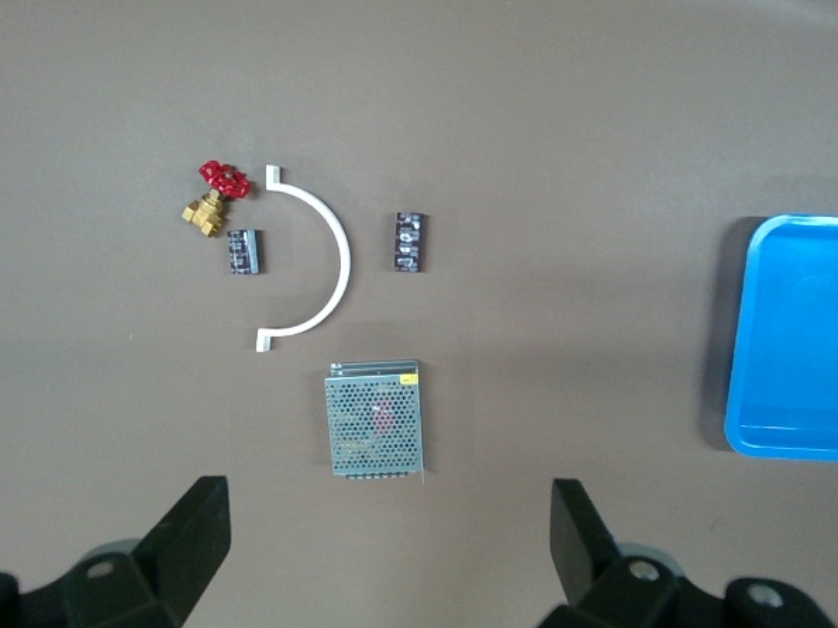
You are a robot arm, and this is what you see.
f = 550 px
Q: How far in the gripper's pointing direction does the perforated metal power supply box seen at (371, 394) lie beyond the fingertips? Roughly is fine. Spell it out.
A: Sixteen inches.
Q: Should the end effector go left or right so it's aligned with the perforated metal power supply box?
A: Left.
